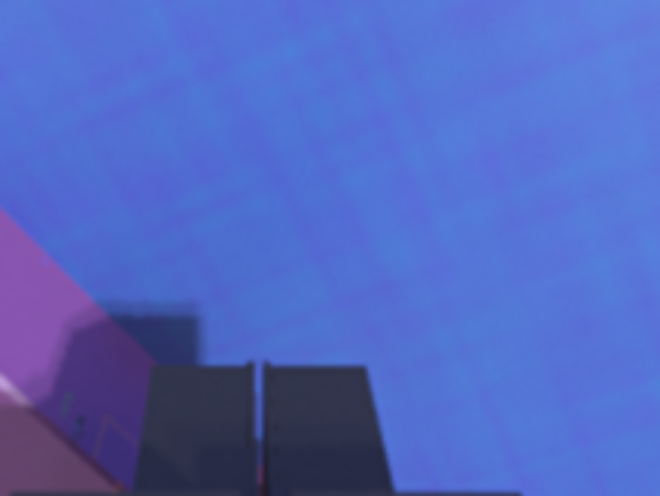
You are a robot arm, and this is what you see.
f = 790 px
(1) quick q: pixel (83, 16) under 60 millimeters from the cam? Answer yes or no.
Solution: No
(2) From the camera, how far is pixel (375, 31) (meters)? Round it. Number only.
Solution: 0.11
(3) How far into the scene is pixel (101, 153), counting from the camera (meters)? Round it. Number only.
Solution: 0.11
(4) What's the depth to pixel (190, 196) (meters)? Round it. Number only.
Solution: 0.12
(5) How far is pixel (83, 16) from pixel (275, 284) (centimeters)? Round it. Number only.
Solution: 5
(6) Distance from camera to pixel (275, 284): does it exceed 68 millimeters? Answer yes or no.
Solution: Yes
